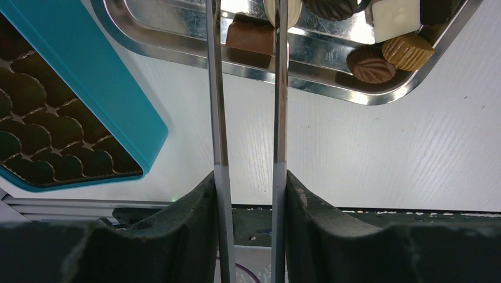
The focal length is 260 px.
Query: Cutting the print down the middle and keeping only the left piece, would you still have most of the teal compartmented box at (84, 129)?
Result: Yes
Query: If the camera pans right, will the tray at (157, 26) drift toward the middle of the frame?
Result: No
